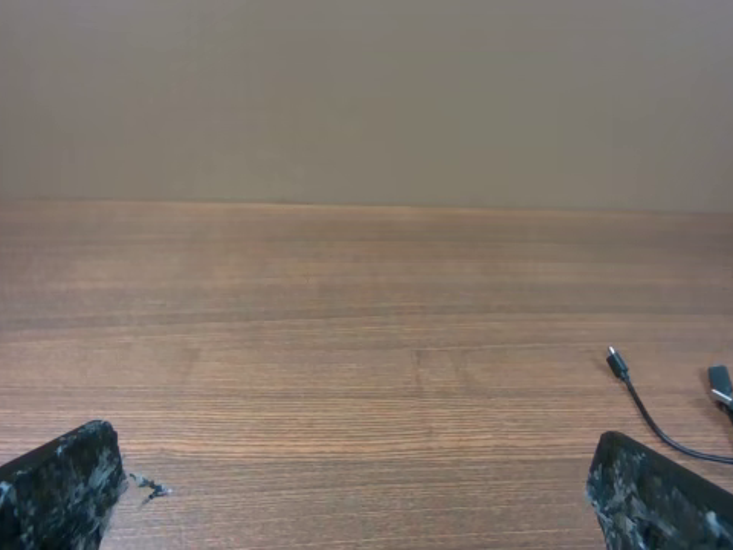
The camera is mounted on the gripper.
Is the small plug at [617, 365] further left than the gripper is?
No.

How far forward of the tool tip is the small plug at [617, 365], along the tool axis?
Around 23.4 centimetres.

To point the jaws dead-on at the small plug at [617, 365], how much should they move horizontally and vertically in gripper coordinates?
19.2 centimetres right, 15.2 centimetres down.

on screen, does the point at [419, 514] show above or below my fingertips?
Below.

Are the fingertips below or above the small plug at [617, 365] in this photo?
Below.

